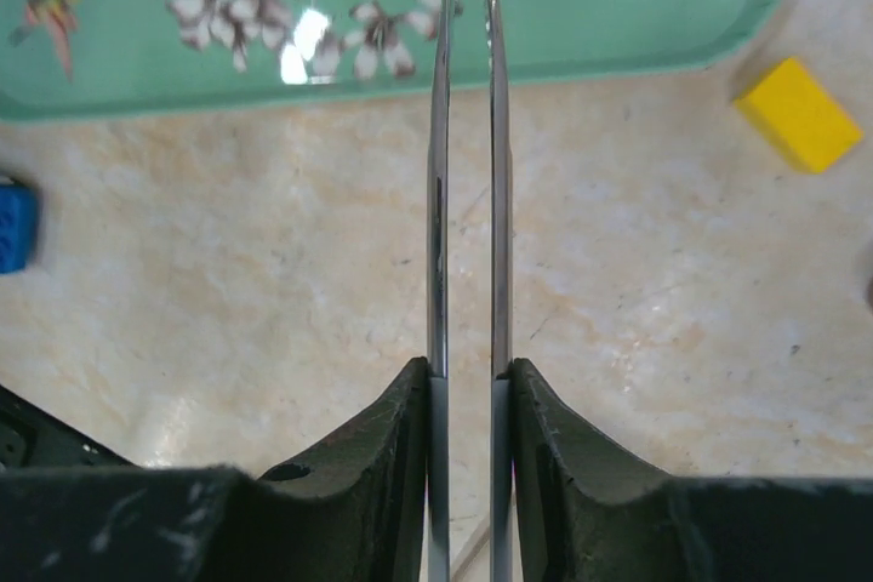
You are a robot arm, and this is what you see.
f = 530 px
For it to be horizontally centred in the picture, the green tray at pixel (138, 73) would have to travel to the right.
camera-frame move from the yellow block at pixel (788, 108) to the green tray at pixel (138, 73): 33.3 cm left, 4.1 cm up and 5.7 cm forward
